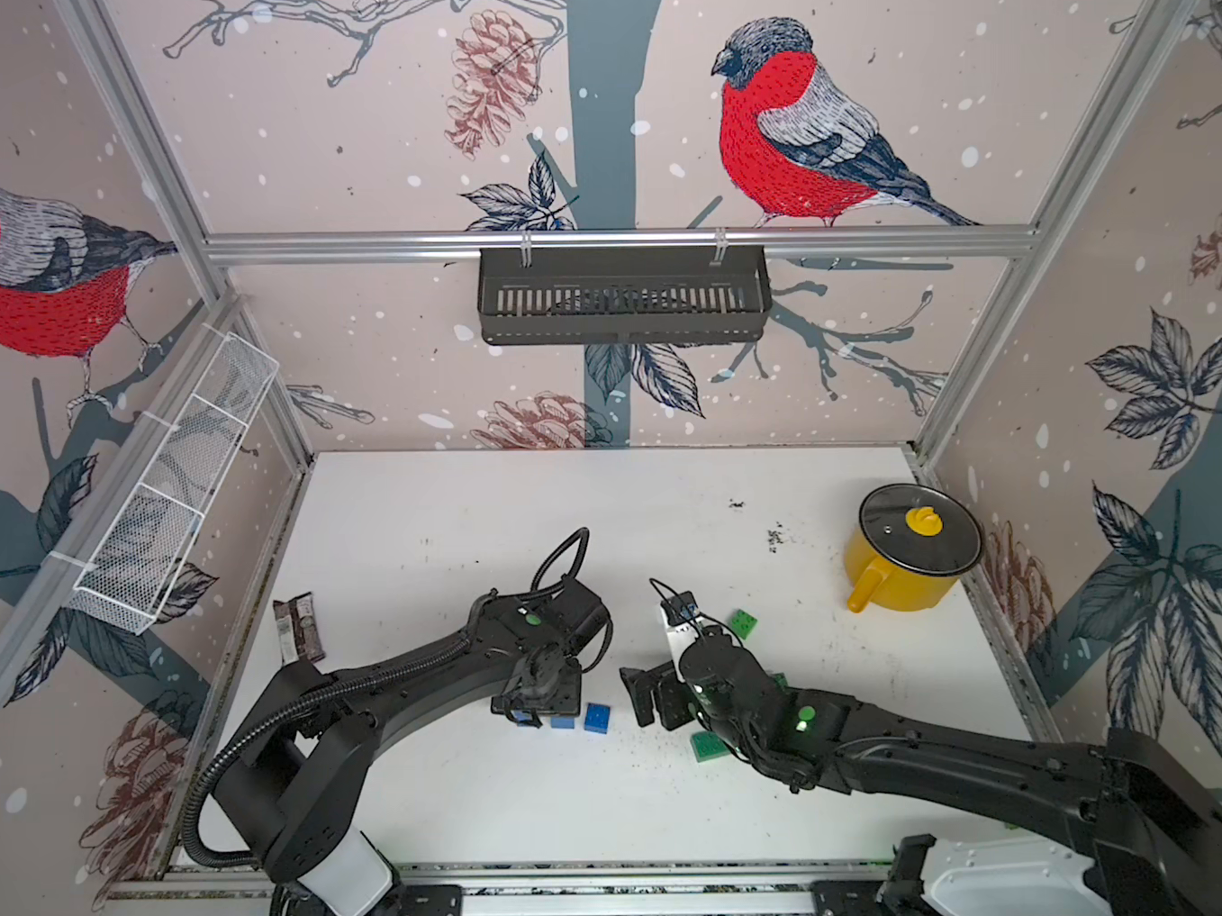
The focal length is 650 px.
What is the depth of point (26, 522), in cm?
68.7
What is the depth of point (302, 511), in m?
1.155
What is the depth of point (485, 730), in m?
0.895
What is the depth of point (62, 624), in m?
0.720
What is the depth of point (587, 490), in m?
1.184
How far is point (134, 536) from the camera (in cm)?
82.3
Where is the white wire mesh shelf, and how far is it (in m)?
(134, 558), 0.810 m
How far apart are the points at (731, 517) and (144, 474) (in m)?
0.862
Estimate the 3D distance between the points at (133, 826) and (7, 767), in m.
0.231
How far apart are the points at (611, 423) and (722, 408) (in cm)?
20.8
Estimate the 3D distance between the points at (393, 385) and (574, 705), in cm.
67.3
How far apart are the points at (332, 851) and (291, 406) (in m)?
0.896
